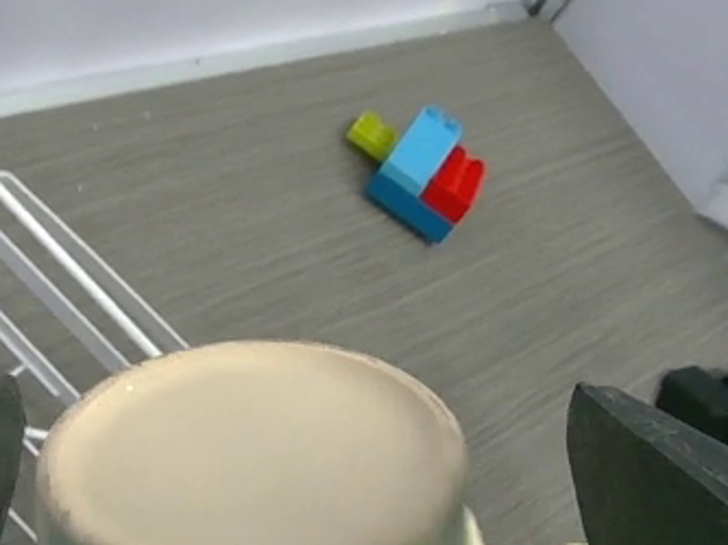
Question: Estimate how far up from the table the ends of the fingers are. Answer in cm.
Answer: 32.9

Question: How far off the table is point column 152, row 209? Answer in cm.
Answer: 0.0

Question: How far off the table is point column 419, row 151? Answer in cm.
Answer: 4.4

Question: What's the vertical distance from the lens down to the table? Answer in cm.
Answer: 45.4

